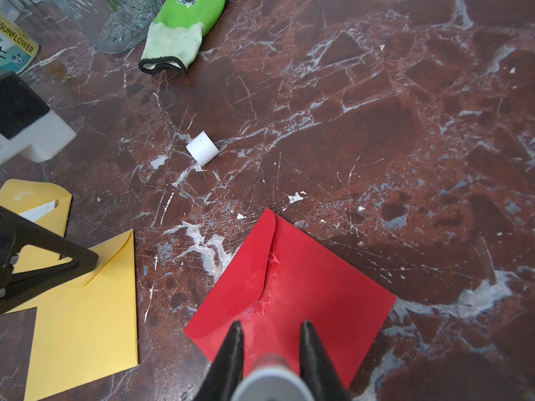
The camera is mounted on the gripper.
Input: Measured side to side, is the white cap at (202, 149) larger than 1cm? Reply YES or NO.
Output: YES
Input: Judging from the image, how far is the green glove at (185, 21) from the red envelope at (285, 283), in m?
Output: They're about 0.34m apart.
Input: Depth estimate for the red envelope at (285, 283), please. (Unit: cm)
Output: That's 17cm.
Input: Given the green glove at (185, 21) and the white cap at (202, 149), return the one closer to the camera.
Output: The nearer one is the white cap.
